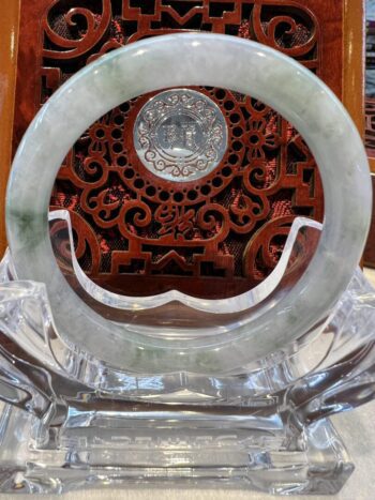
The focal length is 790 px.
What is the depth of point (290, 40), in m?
0.204
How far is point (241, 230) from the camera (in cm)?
20.7
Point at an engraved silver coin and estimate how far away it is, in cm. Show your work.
Position in the image: (180, 135)
Edges: (135, 121), (225, 149)
Apparent size = √((225 − 135)² + (149 − 121)²) = 94 px
Physical size ≈ 2.4 cm
Depth = focal length × physical size / apparent size = 790 × 2.4 / 94 = 20.2 cm
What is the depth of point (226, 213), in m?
0.206
